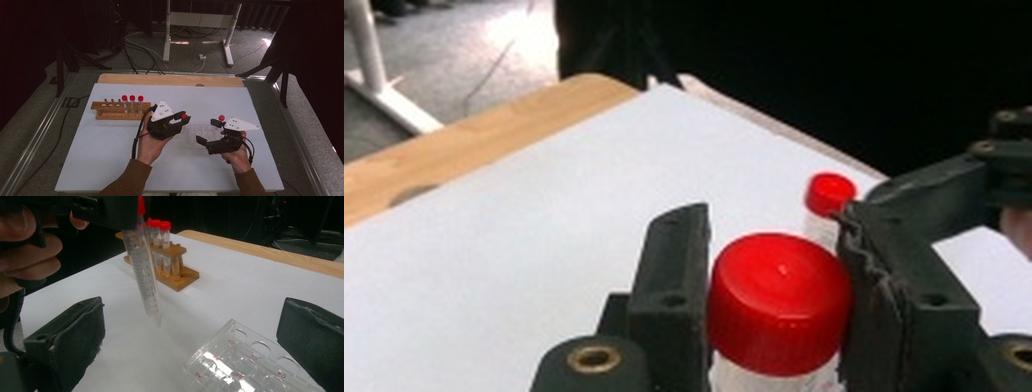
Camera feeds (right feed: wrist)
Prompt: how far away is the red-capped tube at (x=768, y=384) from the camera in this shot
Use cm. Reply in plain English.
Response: Close to 8.8 cm.

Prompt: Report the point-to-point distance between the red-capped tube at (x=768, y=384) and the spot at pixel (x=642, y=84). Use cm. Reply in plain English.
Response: It comes to 158.4 cm.

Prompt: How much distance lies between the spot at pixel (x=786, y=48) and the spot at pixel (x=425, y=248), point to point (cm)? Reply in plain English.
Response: My estimate is 104.5 cm.

